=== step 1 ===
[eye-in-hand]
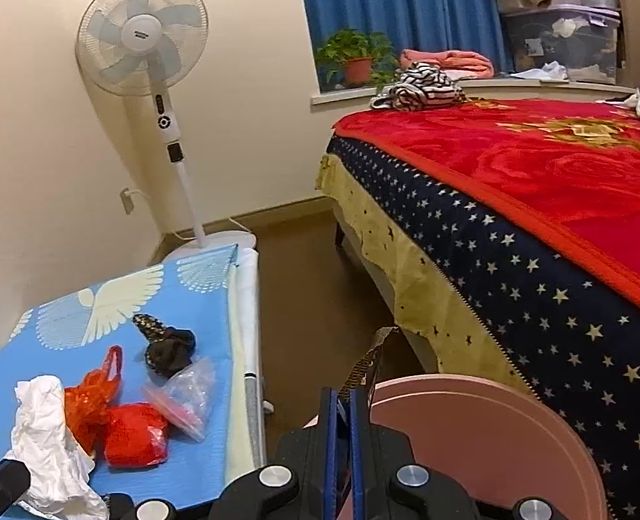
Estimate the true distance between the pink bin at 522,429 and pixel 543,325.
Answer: about 0.094 m
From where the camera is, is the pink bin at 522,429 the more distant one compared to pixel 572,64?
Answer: no
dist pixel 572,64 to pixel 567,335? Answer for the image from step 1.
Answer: about 2.134 m
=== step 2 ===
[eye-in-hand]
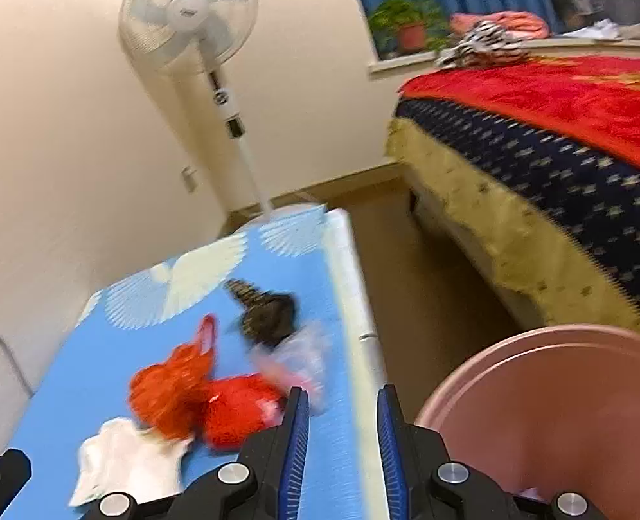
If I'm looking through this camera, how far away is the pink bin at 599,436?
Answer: about 0.273 m
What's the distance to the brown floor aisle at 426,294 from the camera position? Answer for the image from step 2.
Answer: about 0.979 m
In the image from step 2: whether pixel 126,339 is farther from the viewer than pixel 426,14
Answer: no
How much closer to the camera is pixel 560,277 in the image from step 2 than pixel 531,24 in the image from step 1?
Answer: 1.381 m
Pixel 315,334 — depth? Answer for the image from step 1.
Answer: about 1.023 m
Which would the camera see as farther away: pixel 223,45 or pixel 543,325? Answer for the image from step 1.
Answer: pixel 223,45
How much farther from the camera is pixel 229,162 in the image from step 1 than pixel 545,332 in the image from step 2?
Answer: 1.272 m
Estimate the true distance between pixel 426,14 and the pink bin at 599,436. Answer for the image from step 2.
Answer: about 1.876 m
